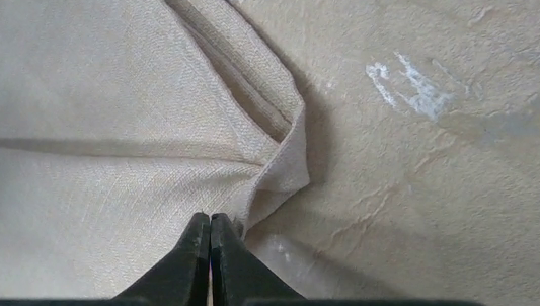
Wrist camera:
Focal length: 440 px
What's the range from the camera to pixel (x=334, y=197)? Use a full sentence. Pixel (x=334, y=197) is at a depth of 14.5 centimetres.
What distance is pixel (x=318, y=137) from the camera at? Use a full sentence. Pixel (x=318, y=137) is at a depth of 14.6 centimetres.
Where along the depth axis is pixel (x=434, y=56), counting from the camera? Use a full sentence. Relative to the camera, pixel (x=434, y=56) sits at a depth of 12.8 centimetres.
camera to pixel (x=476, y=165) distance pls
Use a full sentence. The camera's distance to pixel (x=476, y=165) comes out to 12.6 centimetres.
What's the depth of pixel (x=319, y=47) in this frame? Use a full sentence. The camera is separated from pixel (x=319, y=47) by 14.3 centimetres.
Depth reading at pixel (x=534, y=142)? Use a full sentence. In camera coordinates, pixel (x=534, y=142) has a depth of 12.0 centimetres.
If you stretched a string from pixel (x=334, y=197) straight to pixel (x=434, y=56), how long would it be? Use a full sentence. The vector from pixel (x=334, y=197) to pixel (x=434, y=56) has a length of 5.0 centimetres.
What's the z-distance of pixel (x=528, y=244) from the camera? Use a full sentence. The distance between the lens and pixel (x=528, y=244) is 12.2 centimetres.
